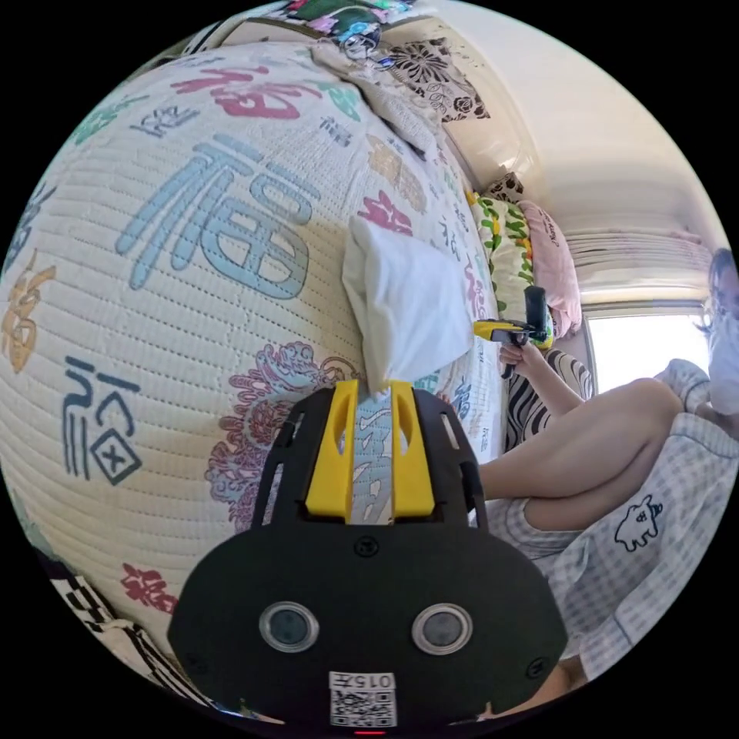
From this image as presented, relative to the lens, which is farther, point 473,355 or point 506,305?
point 506,305

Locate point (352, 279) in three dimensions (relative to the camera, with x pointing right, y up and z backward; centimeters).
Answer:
(-2.1, 10.2, -21.3)

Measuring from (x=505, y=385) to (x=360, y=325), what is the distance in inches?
42.44

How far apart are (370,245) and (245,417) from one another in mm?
187

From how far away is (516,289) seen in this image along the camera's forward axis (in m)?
0.970

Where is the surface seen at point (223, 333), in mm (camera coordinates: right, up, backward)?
(-106, 30, -130)

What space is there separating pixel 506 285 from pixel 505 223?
0.493 meters

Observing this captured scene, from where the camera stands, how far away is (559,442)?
32.7 centimetres

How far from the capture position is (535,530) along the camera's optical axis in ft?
0.958

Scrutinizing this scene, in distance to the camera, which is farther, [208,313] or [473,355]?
[473,355]

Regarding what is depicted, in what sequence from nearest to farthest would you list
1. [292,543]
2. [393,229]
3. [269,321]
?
[292,543], [269,321], [393,229]

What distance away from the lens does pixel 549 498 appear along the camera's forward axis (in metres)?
0.316

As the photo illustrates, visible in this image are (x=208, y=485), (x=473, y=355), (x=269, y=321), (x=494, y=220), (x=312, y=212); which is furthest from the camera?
(x=494, y=220)

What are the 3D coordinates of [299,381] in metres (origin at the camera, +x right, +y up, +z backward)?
(-0.062, -0.004, -0.176)

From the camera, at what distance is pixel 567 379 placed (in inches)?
34.08

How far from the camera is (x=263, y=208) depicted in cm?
14.8

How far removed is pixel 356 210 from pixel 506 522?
622 millimetres

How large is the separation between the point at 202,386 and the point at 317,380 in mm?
97

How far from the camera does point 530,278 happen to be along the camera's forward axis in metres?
1.002

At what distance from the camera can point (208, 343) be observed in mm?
121

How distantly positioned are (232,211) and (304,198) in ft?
0.289

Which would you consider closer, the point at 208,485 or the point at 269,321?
the point at 208,485

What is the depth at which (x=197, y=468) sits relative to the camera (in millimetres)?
109
